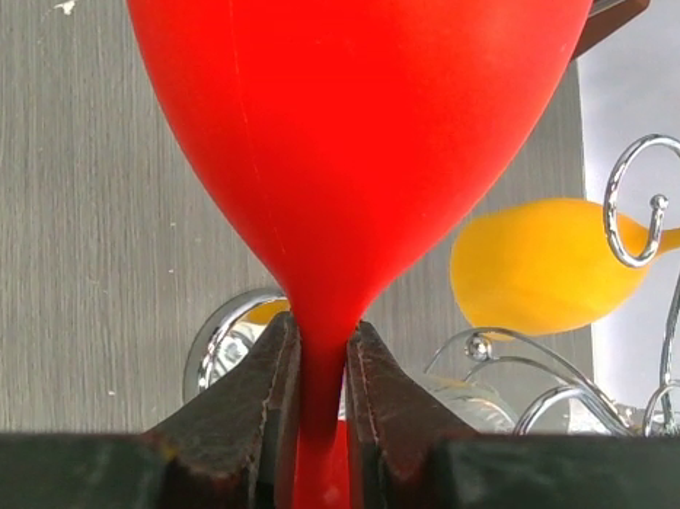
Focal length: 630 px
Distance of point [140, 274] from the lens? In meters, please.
0.450 meters from the camera.
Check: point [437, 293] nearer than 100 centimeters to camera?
Yes.
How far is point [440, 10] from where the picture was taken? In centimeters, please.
8.2 centimeters, roughly.
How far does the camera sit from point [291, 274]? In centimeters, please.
It's roughly 10.6 centimeters from the lens.
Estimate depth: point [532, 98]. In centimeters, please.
Around 9.7 centimeters.
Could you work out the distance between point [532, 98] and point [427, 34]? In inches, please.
It comes to 0.9 inches.
